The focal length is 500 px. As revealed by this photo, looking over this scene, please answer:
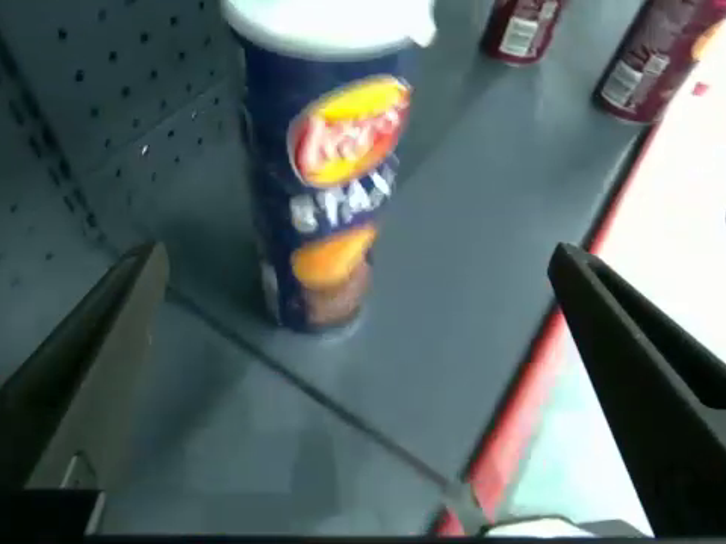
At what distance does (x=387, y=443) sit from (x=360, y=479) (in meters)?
0.026

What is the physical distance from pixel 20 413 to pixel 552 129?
47.1 cm

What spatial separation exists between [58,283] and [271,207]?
196 mm

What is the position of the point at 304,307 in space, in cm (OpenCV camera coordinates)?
(-3.4, 2.1, 28.3)

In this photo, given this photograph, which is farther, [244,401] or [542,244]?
[542,244]

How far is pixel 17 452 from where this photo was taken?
0.065m

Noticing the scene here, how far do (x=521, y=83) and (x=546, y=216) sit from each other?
17.6 cm

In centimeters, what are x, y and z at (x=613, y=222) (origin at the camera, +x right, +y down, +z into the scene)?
(19.1, -3.7, 40.0)

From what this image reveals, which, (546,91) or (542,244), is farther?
(546,91)

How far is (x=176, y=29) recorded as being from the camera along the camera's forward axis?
1.072 feet

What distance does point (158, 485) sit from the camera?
0.257m

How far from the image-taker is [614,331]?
105 millimetres

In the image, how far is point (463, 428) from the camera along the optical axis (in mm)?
290

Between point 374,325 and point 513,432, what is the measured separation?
10.4cm

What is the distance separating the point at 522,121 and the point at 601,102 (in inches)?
3.18

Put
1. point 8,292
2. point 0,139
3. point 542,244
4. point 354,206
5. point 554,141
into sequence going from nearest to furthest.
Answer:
point 354,206
point 0,139
point 8,292
point 542,244
point 554,141

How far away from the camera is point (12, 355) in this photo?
0.289 m

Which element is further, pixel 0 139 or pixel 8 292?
pixel 8 292

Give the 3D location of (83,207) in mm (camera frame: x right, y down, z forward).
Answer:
(-189, -43, 324)

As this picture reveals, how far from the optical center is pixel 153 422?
10.89 inches

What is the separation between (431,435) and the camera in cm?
28.7

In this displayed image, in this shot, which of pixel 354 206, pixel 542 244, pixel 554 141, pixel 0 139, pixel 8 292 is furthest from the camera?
pixel 554 141

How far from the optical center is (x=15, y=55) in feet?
0.796
